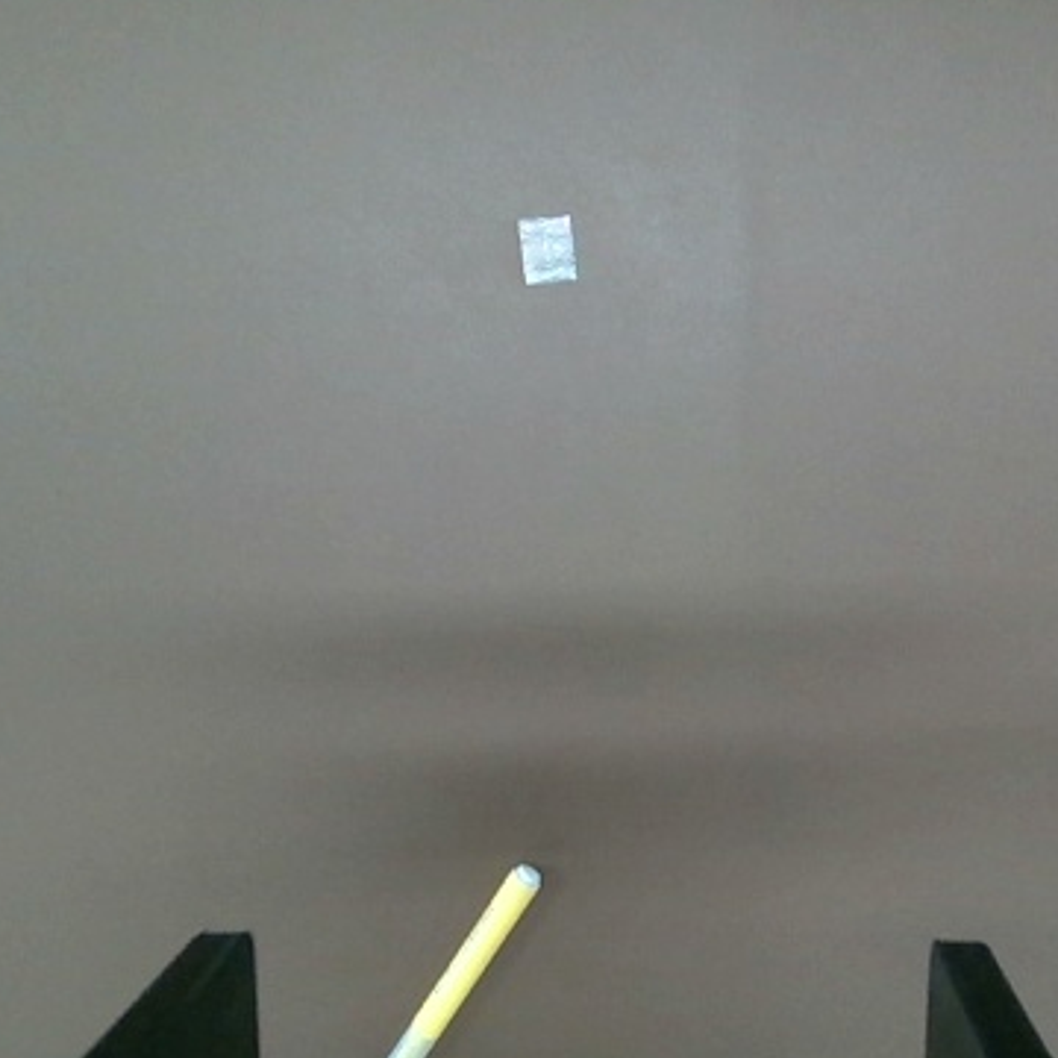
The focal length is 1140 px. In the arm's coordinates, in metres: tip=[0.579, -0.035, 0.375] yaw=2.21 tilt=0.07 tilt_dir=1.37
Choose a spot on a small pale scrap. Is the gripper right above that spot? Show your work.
Small pale scrap: pixel (551, 263)
Where the gripper would land: (607, 552)
Offset right in the picture ≈ -0.023 m
Offset up in the picture ≈ 0.135 m
Picture right, in the arm's axes = (cos(yaw), sin(yaw)) = (cos(2.21), sin(2.21)) = (-0.597, 0.803)
Picture up, in the arm's axes = (-sin(yaw), cos(yaw)) = (-0.803, -0.597)
Move = offset right × picture right + offset up × picture up = -0.023 × (-0.597, 0.803) + 0.135 × (-0.803, -0.597) = (-0.095, -0.099) m
Target = tip + move = (0.579, -0.035) + (-0.095, -0.099) = (0.484, -0.134) m
Distance to move = √((-0.095)² + (-0.099)²) = 0.137 m
Lined up (within 0.02 m)? 0.137 ≥ 0.02, so no
